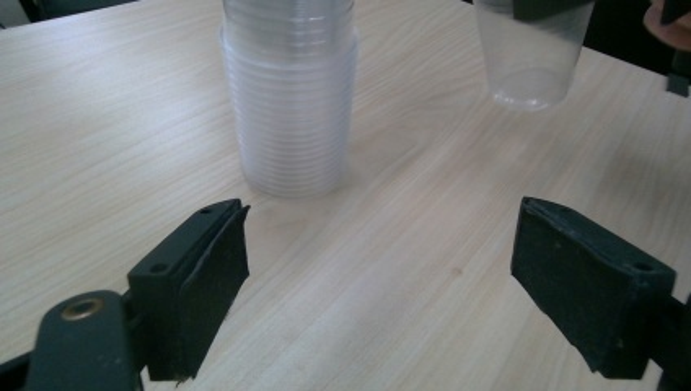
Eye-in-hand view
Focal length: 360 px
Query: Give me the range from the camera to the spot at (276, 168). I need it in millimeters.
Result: 210 mm.
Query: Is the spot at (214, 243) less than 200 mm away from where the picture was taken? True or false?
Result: True.
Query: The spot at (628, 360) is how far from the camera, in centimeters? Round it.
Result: 7 cm.
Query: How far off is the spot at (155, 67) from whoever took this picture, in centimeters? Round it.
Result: 32 cm.
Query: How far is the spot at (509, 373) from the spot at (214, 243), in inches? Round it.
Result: 6 in.
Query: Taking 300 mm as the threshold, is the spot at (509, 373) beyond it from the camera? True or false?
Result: False.
